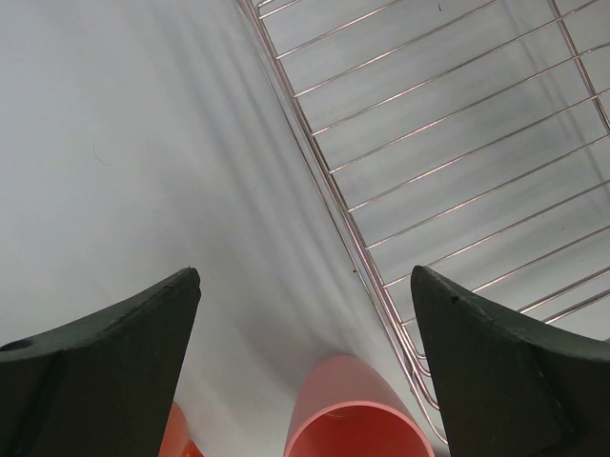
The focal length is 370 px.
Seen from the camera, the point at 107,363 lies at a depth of 0.08 m.
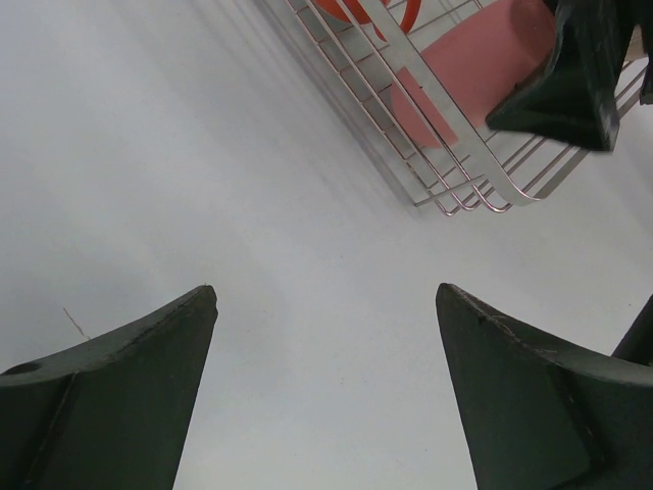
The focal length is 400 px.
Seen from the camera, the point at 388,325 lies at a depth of 0.32 m.
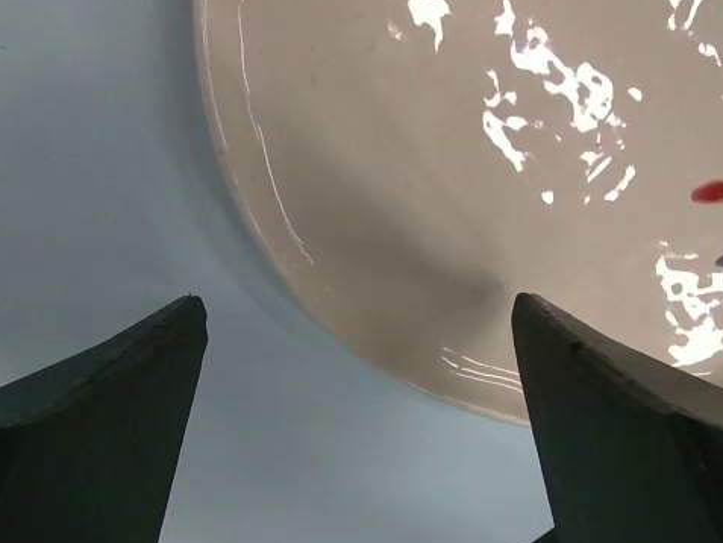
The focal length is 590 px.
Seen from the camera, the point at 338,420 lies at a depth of 0.18 m.
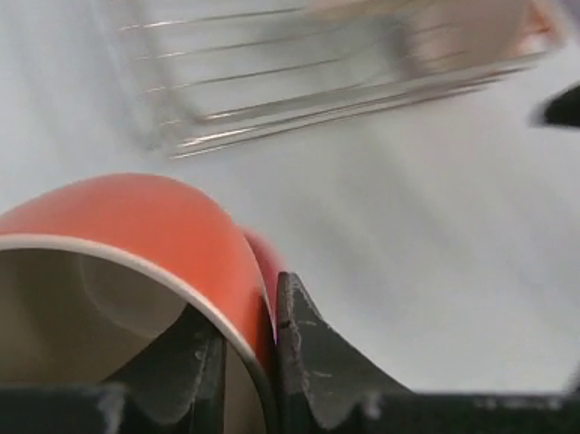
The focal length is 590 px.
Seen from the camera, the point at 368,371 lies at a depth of 0.09 m.
